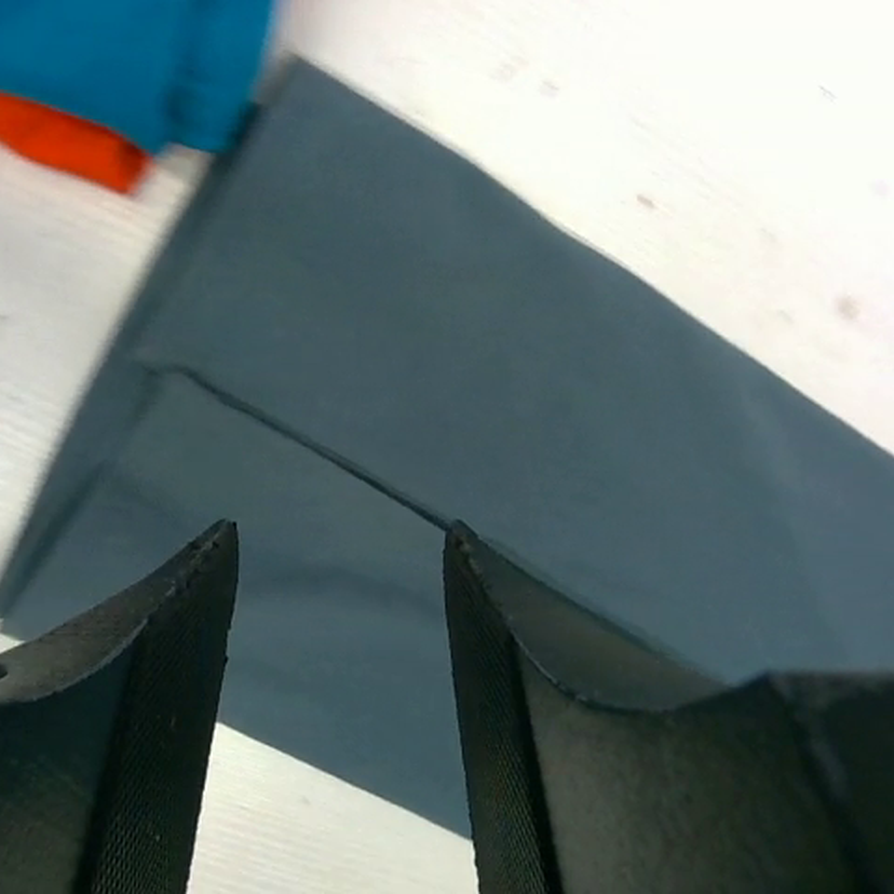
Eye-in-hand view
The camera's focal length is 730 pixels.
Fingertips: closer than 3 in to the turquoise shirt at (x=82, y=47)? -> nope
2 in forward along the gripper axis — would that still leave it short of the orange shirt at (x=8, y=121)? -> yep
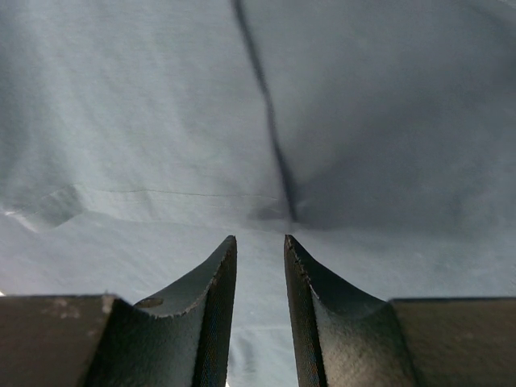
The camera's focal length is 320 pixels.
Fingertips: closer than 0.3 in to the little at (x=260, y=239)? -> nope
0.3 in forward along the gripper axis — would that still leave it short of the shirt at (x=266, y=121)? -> yep
